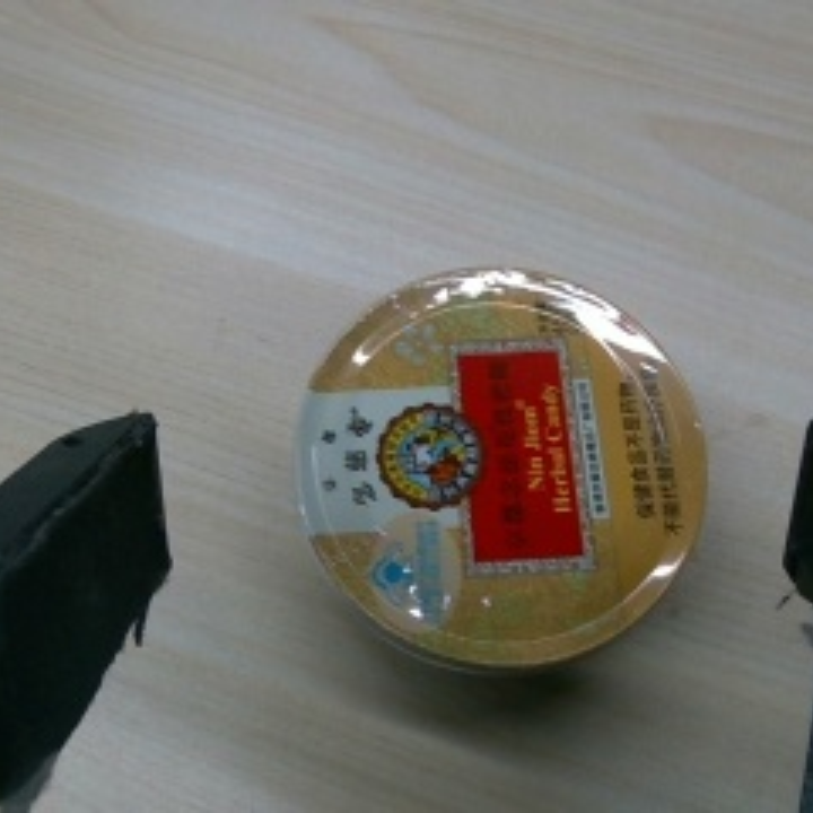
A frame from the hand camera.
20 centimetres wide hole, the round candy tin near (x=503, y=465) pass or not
Yes.
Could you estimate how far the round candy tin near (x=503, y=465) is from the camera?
That's 12.3 centimetres.
